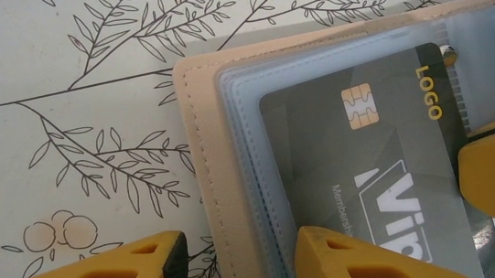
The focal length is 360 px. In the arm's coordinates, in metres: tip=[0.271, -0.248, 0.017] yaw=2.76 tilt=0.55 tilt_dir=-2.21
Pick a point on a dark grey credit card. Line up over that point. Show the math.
Dark grey credit card: at (368, 137)
Spot straight below the gripper: (239, 241)
Error right in the image ~ 0.035 m
Error up in the image ~ 0.028 m
Image right, in the arm's axes = (cos(yaw), sin(yaw)) = (cos(2.76), sin(2.76)) = (-0.928, 0.372)
Image up, in the arm's axes = (-sin(yaw), cos(yaw)) = (-0.372, -0.928)
Move = error right * image right + error up * image up = 0.035 * (-0.928, 0.372) + 0.028 * (-0.372, -0.928) = (-0.043, -0.013) m
Goal = tip + move = (0.271, -0.248) + (-0.043, -0.013) = (0.228, -0.261) m
Distance to move = sqrt((-0.043)**2 + (-0.013)**2) = 0.045 m
Lined up before moving (within 0.02 m)? 0.045 >= 0.02, so no
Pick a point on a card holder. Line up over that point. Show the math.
Card holder: at (221, 87)
Spot straight below the gripper: (239, 241)
Error right in the image ~ -0.004 m
Error up in the image ~ 0.043 m
Image right, in the arm's axes = (cos(yaw), sin(yaw)) = (cos(2.76), sin(2.76)) = (-0.928, 0.372)
Image up, in the arm's axes = (-sin(yaw), cos(yaw)) = (-0.372, -0.928)
Move = error right * image right + error up * image up = -0.004 * (-0.928, 0.372) + 0.043 * (-0.372, -0.928) = (-0.012, -0.041) m
Goal = tip + move = (0.271, -0.248) + (-0.012, -0.041) = (0.259, -0.289) m
Distance to move = sqrt((-0.012)**2 + (-0.041)**2) = 0.043 m
Lined up before moving (within 0.02 m)? 0.043 >= 0.02, so no
